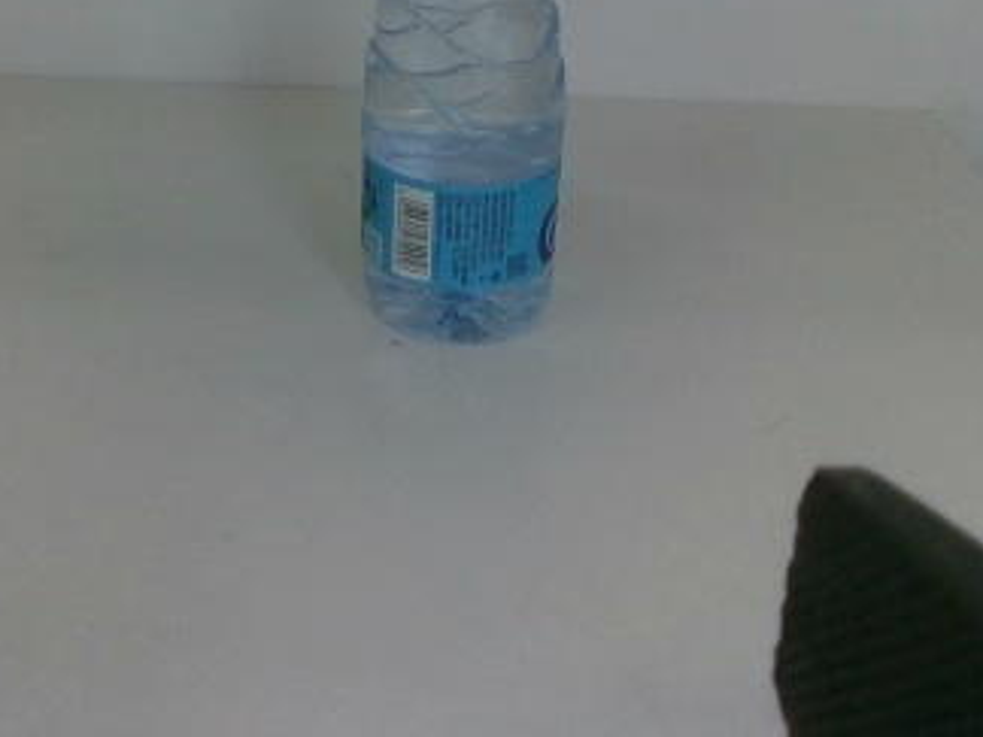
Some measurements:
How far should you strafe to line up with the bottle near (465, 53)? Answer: 1.5 in to the right
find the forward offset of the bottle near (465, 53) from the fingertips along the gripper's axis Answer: 11.7 in
